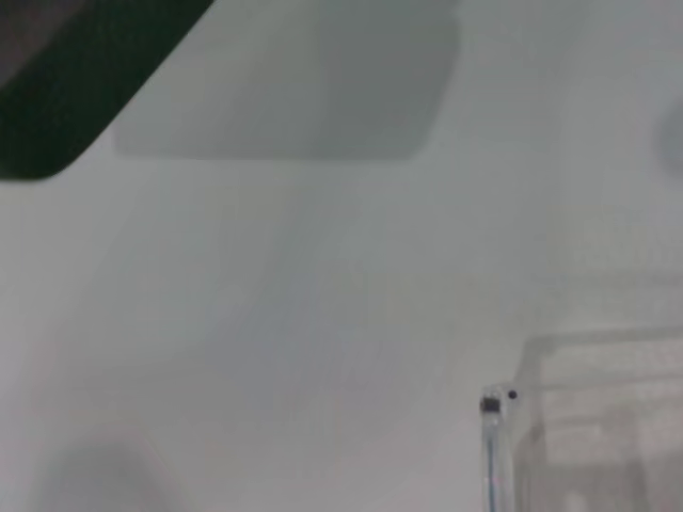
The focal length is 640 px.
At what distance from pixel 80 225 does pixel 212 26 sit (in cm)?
11.1

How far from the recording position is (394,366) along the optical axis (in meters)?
0.23

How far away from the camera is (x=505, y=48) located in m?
0.24

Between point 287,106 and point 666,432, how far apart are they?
18.3 cm

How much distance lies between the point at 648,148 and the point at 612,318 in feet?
0.18

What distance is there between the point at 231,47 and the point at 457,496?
0.687 feet

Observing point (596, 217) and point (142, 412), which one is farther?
point (142, 412)

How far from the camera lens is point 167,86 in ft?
0.99

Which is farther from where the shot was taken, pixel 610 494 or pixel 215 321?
pixel 215 321

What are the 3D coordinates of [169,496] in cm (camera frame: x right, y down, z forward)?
(-6.9, 9.1, 25.0)

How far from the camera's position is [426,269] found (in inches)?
9.05

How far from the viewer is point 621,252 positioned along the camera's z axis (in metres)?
0.20

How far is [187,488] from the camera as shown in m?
0.25

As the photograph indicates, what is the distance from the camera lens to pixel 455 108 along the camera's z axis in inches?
9.44

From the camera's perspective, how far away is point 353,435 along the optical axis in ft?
0.74

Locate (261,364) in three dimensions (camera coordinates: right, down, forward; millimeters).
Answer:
(-33, 40, 247)

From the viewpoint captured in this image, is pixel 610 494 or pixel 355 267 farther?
pixel 355 267

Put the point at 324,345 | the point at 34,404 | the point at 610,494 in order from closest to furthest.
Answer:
1. the point at 610,494
2. the point at 324,345
3. the point at 34,404

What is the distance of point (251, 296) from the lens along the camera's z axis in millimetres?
256

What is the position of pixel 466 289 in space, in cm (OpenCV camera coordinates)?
(4.1, 1.1, 22.2)

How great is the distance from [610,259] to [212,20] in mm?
205

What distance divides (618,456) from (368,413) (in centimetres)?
8.0

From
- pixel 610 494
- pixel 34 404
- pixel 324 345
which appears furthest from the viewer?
pixel 34 404
